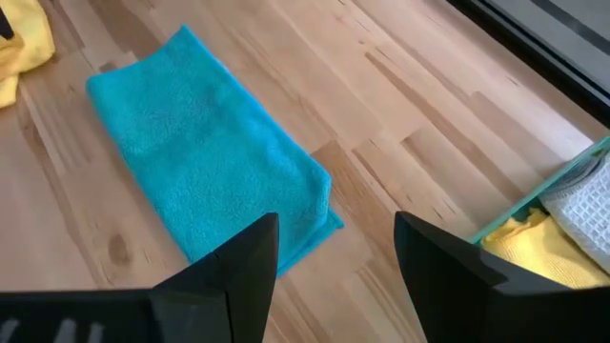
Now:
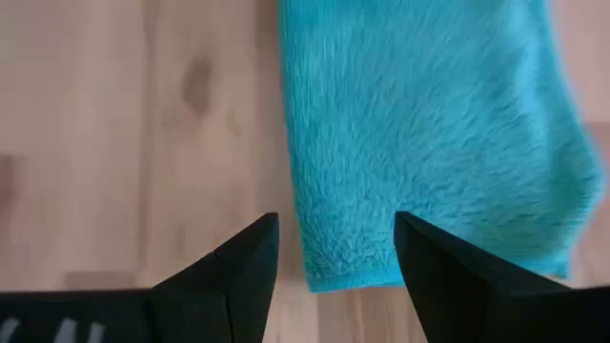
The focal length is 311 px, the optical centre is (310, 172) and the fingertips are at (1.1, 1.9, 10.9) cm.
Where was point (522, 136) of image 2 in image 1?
[286, 177]
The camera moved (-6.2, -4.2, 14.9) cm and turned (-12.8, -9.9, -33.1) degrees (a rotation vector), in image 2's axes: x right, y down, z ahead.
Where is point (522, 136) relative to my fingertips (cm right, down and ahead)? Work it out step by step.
Match in image 1: (286, 177)
Lens distortion: small
With the camera's turn undone = (286, 177) rotated by (12.8, 9.9, 33.1) degrees = (358, 111)
Disparity in x = 358 - 522 = -164 px
Pixels from centre = 358 - 310 = 48 px
Depth = (focal length * move right - pixels from centre * move ahead) / disparity = (311 * (-6.2) - 48 * 14.9) / (-164) = (-1928.2 - 715.2) / (-164) = -2643.4 / (-164) = 16.1 cm
Right of the camera = (x - centre x) * depth / focal length = (522 - 310) * 16.1 / 311 = 11.0 cm
Down from the camera = (y - centre y) * depth / focal length = (136 - 172) * 16.1 / 311 = -1.9 cm
Offset = (right, down, depth) - fingertips = (11.0, -1.9, 16.1) - (1.1, 1.9, 10.9) = (9.9, -3.8, 5.2) cm
Between the fingers? no
